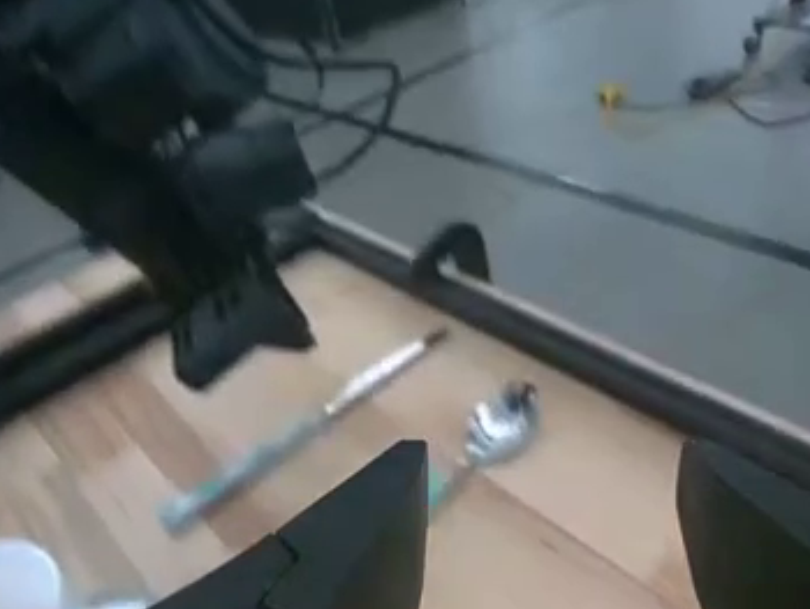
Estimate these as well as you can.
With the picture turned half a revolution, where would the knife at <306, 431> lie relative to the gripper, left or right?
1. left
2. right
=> 2
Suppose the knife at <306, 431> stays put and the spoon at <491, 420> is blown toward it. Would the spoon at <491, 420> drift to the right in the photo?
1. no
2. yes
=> 1
